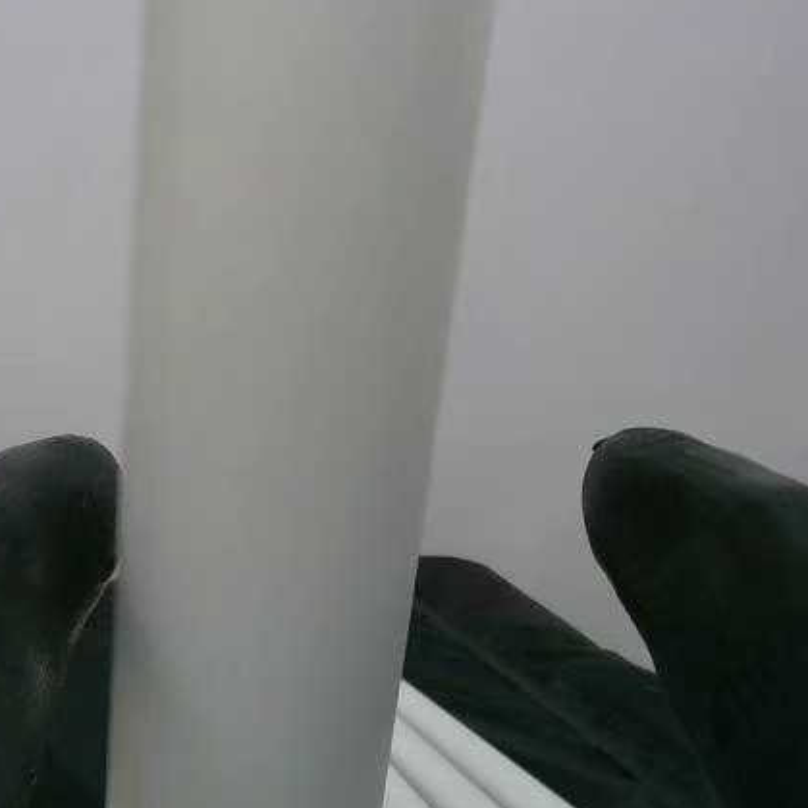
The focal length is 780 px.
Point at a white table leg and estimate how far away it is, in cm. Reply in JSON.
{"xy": [284, 434], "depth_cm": 7.8}
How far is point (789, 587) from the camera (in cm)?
6.5
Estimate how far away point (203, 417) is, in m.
0.080
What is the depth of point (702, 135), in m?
0.818
